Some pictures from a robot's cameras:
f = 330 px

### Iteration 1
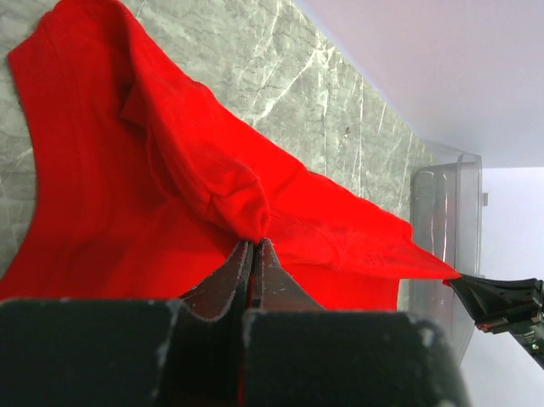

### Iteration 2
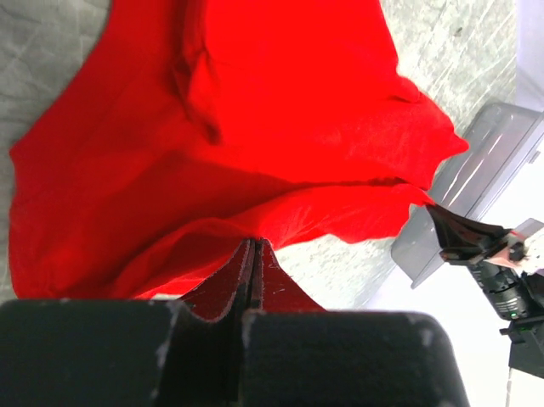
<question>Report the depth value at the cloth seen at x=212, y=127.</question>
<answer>about 16.9 cm</answer>
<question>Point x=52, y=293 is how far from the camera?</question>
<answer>about 17.6 cm</answer>
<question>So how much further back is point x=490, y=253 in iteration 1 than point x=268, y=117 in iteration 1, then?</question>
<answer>about 53.5 cm</answer>
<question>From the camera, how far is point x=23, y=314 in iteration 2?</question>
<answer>about 3.3 cm</answer>
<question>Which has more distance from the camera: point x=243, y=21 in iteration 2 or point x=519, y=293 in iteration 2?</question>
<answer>point x=519, y=293 in iteration 2</answer>
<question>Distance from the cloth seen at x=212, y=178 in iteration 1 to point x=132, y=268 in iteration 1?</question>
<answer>about 7.6 cm</answer>
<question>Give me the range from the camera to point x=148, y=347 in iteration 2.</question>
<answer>about 3.1 cm</answer>
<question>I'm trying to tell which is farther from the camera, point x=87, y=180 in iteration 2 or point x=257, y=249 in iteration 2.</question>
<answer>point x=87, y=180 in iteration 2</answer>
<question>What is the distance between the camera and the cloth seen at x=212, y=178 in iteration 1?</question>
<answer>about 17.9 cm</answer>
